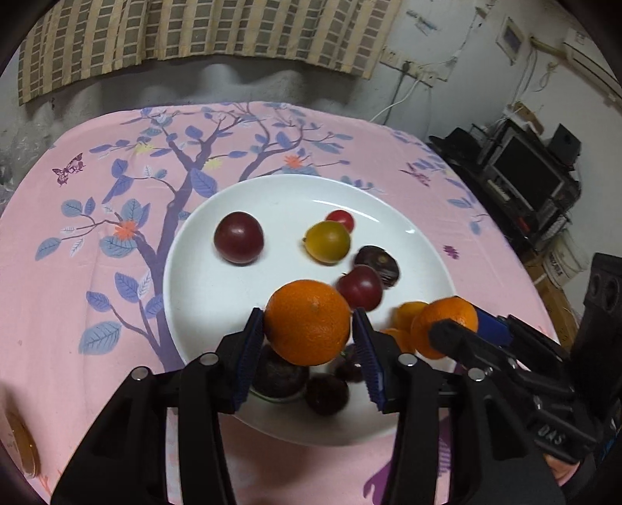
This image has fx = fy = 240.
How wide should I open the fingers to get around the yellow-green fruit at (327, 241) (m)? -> The span of the yellow-green fruit at (327, 241) from edge to edge is 0.040m.
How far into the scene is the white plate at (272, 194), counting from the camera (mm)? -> In this image, the depth of the white plate at (272, 194) is roughly 243mm.
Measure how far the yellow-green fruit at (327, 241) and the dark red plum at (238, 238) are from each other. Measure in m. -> As the crow flies, the yellow-green fruit at (327, 241) to the dark red plum at (238, 238) is 0.073m.
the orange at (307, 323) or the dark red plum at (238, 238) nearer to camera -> In the depth comparison of the orange at (307, 323) and the dark red plum at (238, 238), the closer one is the orange.
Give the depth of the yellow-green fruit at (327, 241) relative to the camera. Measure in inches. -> The yellow-green fruit at (327, 241) has a depth from the camera of 7.8in.
